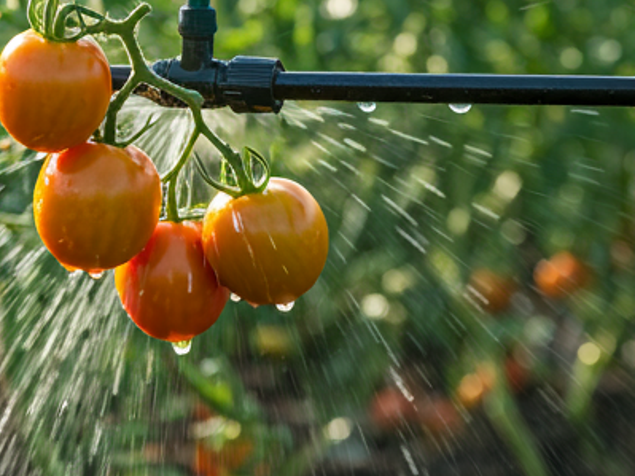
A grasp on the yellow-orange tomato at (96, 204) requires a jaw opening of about 4.7 centimeters.
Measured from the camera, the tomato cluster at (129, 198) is 51.3 centimeters away.
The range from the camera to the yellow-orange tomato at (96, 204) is 50.8 centimeters.
